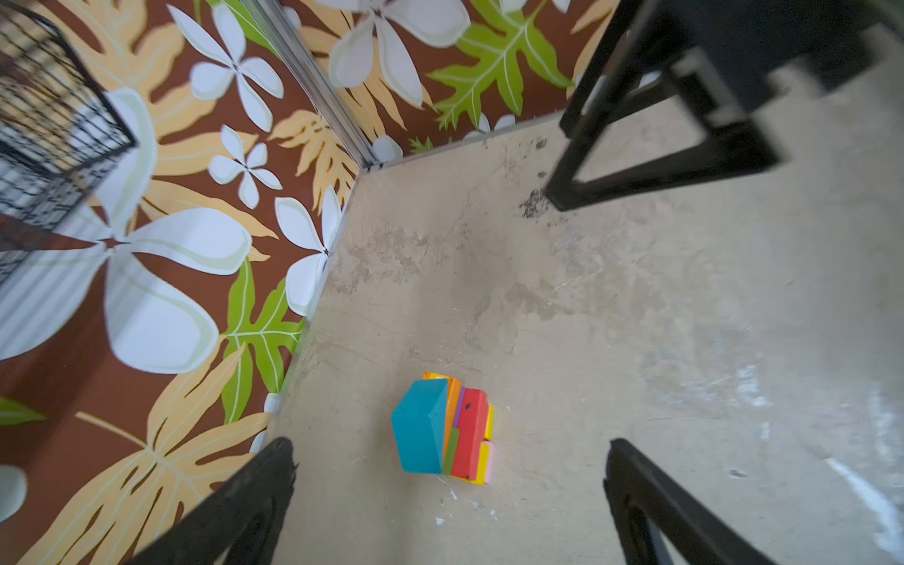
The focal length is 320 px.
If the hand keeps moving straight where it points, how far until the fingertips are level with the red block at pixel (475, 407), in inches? 4.8
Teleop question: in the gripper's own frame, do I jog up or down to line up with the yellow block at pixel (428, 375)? down
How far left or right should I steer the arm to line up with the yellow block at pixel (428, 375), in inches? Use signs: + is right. -0.6
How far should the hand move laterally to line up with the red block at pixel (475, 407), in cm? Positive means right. 2.2
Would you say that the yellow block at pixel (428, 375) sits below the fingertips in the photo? no
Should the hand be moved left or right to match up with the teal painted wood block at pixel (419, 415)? left
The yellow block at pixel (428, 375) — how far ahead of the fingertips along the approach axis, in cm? 13.0
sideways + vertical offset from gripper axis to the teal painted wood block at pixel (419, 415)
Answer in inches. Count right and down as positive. [-0.7, 3.2]
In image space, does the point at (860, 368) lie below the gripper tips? no
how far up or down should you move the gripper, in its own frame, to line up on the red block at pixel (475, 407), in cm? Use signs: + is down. 11.0
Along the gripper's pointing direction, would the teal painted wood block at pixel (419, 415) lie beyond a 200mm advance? no
